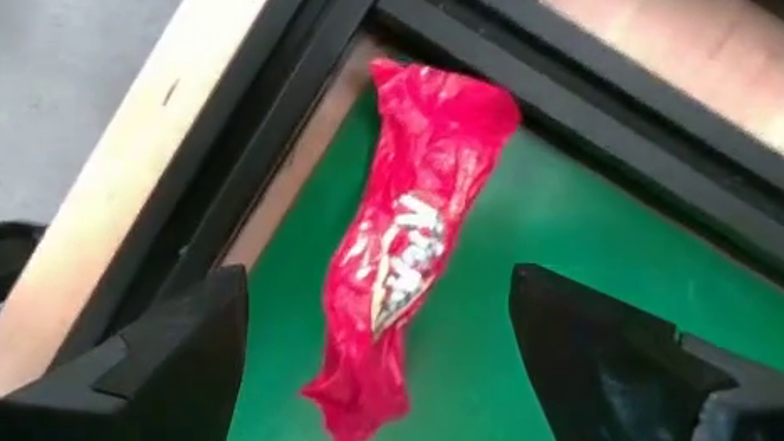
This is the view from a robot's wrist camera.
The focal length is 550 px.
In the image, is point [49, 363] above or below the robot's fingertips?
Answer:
below
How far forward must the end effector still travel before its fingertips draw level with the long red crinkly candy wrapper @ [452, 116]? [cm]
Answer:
2.4cm
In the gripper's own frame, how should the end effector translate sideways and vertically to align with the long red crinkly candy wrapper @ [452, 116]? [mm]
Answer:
15mm right, then 29mm up
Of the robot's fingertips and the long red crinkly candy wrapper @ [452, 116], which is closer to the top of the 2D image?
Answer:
the long red crinkly candy wrapper @ [452, 116]
